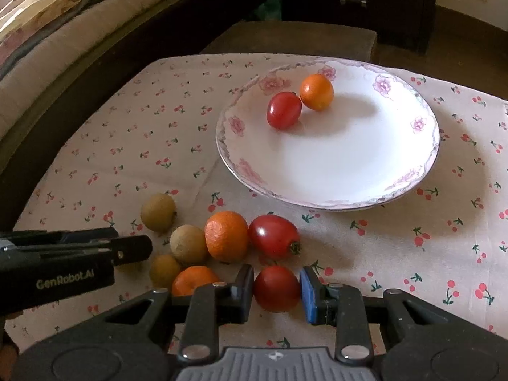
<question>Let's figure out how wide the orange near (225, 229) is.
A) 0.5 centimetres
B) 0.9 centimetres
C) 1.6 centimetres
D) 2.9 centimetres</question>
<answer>D</answer>
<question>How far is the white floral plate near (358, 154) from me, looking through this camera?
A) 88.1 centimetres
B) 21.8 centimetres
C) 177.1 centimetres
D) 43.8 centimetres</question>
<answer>B</answer>
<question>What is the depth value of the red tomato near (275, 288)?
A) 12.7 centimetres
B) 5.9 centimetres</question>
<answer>A</answer>
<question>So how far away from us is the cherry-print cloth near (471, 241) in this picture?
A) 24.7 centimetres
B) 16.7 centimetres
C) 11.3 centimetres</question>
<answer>B</answer>
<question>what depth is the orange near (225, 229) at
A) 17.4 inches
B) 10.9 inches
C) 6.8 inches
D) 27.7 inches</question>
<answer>C</answer>
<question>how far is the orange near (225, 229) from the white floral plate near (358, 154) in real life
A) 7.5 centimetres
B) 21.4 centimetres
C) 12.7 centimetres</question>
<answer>C</answer>
